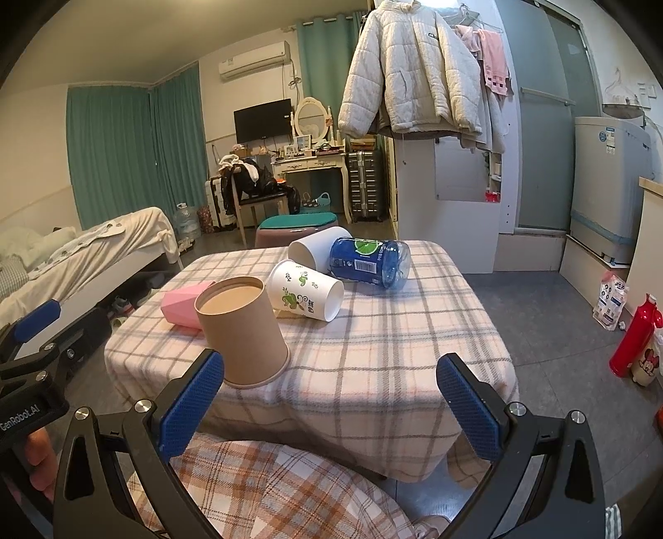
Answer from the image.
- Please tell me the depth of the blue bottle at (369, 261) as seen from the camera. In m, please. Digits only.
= 0.355
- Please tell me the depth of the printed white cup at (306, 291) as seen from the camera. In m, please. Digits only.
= 0.304
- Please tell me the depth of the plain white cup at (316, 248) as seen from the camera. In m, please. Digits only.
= 0.398
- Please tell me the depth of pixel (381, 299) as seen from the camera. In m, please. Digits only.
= 0.357
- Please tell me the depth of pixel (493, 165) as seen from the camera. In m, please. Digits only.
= 1.139
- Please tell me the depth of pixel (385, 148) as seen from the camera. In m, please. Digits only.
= 2.225
